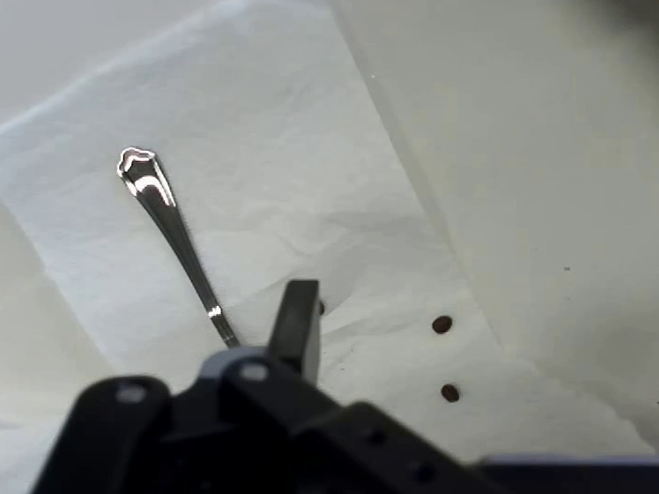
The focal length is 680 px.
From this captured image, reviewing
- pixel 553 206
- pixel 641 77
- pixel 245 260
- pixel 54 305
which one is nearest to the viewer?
pixel 641 77

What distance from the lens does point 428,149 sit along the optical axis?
0.986 ft

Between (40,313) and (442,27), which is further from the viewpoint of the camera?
(40,313)

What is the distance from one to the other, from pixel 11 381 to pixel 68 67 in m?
0.170

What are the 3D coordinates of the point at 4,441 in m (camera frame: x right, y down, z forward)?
(-0.174, 0.104, 0.380)

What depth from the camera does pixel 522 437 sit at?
0.344 metres

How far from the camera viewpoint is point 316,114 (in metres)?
0.301

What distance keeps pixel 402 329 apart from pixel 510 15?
152mm

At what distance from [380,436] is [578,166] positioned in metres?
0.237

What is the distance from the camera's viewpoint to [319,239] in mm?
320

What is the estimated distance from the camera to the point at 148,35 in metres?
0.300

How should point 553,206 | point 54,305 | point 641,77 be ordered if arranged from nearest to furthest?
point 641,77, point 553,206, point 54,305

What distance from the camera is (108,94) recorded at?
30.9cm

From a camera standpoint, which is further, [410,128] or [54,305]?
[54,305]

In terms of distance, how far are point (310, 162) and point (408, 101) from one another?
5.1cm

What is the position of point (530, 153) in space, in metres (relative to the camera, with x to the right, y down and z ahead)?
(0.089, -0.041, 0.296)

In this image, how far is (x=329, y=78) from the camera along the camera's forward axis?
29.5cm

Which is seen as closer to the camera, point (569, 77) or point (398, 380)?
point (569, 77)

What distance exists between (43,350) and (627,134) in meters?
0.303

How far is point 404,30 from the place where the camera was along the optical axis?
0.285 m

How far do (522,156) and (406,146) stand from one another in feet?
0.169

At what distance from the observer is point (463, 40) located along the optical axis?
0.283m

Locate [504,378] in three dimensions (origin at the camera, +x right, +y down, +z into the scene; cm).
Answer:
(8.7, 6.5, 33.4)
